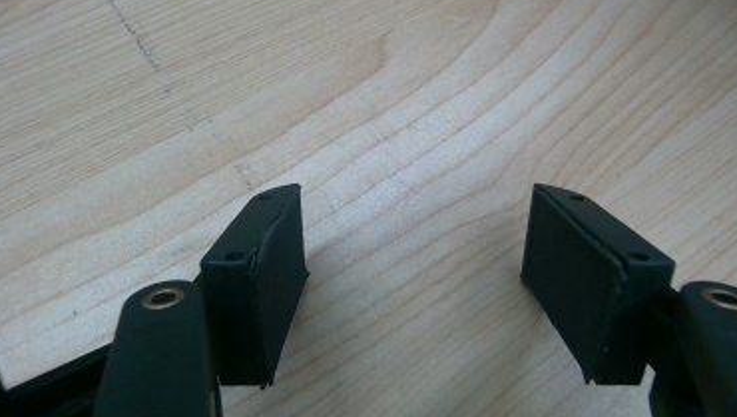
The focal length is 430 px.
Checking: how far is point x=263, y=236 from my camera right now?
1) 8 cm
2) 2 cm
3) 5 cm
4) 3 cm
1
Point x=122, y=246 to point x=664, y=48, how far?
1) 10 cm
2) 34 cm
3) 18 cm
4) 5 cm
3
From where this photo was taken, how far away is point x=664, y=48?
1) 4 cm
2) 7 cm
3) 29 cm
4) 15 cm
4
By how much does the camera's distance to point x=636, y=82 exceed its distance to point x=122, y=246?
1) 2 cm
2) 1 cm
1
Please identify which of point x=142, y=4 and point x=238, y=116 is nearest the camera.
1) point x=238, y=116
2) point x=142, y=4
1
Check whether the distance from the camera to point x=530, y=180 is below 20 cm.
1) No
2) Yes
2
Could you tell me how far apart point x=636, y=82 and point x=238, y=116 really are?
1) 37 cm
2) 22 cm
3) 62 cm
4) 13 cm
4
